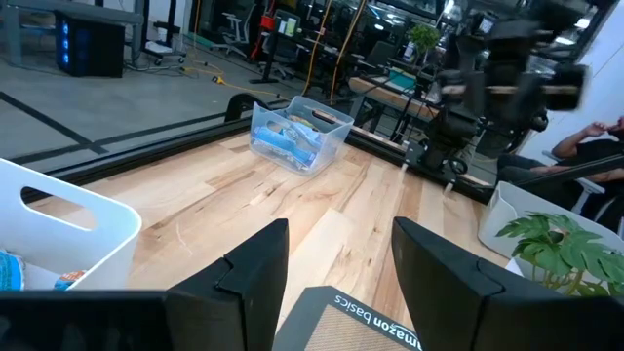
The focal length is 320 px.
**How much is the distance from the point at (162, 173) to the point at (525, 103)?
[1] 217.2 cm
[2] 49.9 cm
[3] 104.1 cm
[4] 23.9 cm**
2

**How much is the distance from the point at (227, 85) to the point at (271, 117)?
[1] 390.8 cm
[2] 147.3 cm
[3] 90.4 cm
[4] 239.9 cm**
1

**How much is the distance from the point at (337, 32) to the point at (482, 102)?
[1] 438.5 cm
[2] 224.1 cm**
1

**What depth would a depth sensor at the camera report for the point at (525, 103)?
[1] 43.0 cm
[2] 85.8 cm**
1

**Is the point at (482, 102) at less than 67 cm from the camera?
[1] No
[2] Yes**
2

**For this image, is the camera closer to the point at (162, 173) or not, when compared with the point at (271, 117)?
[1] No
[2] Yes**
2

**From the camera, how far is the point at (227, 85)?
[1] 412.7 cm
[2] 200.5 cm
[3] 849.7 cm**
1

